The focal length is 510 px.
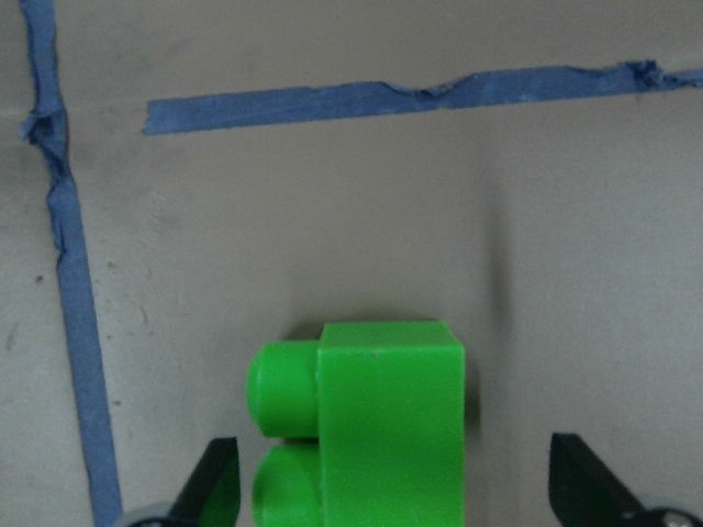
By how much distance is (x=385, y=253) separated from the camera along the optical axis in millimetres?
158

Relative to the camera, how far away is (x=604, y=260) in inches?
6.25

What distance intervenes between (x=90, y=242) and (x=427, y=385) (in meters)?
0.110

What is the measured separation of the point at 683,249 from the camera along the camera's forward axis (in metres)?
0.159

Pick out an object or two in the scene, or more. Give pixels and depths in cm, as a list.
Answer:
- block (385, 423): 13.1 cm

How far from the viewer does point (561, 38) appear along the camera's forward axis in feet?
0.496

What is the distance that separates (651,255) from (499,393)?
2.53 inches

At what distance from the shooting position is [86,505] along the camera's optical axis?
0.550ft

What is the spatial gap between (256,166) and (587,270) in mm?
107

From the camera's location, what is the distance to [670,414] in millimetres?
165

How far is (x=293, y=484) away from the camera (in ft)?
0.458

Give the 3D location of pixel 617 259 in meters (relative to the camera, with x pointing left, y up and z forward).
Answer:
(-0.082, 0.001, 0.159)

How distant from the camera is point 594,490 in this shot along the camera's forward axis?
11.8 cm

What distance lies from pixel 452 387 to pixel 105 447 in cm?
11.4

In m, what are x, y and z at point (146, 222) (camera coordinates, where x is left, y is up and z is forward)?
(0.064, 0.013, 0.157)
